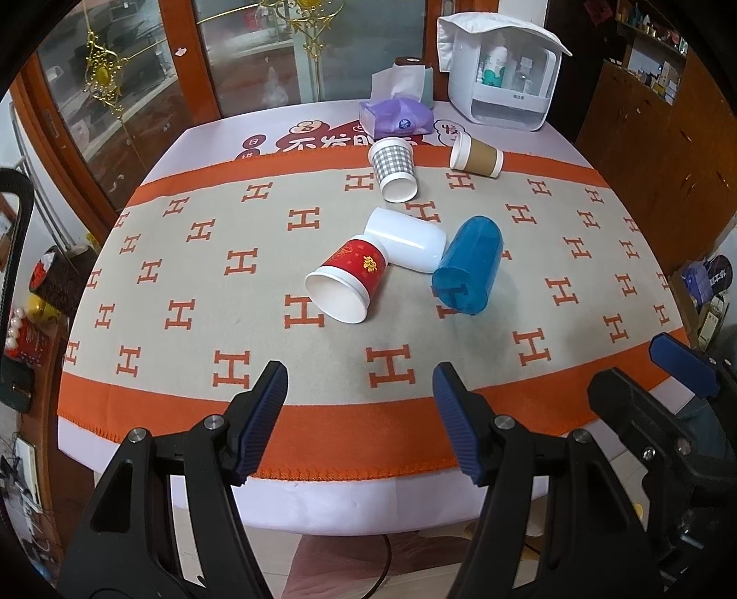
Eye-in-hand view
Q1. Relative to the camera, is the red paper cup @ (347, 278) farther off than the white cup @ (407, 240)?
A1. No.

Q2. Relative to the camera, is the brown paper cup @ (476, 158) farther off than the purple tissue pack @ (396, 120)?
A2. No.

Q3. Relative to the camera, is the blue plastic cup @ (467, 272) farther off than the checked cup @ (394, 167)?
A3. No.

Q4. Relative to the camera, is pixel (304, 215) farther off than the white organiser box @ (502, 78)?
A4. No.

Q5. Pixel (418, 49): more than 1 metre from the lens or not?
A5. No.

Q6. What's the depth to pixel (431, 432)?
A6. About 263 millimetres.

